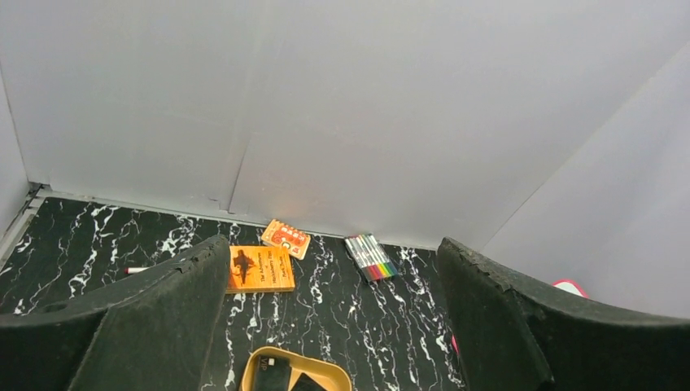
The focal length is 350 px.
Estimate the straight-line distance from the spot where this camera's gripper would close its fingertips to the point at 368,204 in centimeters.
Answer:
77.3

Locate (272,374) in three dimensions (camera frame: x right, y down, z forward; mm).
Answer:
(-114, 301, 602)

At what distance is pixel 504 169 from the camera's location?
908mm

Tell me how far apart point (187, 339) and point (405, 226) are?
3.046 ft

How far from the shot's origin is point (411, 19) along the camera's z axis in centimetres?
61.9

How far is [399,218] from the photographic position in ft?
3.199

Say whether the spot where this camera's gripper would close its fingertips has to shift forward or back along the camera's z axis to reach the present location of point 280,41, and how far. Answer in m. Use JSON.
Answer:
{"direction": "forward", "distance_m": 0.460}

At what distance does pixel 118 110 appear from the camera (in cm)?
64.5

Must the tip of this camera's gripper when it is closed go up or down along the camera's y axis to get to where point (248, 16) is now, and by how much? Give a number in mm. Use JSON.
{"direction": "up", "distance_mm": 317}

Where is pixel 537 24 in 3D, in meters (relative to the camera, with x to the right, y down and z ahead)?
(0.377, -0.331, 0.658)

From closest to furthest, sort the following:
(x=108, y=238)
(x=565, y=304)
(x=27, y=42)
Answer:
(x=565, y=304) < (x=27, y=42) < (x=108, y=238)

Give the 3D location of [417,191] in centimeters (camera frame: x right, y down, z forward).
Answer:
(20.5, -2.1, 91.3)

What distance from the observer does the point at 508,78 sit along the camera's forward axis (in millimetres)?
729

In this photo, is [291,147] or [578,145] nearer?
[291,147]

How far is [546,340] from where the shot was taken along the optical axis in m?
0.070

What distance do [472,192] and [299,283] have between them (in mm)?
518

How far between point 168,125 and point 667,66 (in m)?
1.043

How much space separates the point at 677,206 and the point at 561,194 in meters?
0.243

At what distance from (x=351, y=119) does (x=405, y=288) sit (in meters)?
0.454

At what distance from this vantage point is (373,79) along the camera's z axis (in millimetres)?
684

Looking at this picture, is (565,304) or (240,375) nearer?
(565,304)

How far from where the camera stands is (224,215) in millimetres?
843

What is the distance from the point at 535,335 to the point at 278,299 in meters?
0.709

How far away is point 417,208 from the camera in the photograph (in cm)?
95.9

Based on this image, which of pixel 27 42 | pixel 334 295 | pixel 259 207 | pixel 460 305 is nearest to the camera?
pixel 460 305

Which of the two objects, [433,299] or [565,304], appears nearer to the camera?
[565,304]

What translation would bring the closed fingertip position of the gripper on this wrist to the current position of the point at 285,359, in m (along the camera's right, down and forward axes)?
(-0.093, 0.270, 0.479)
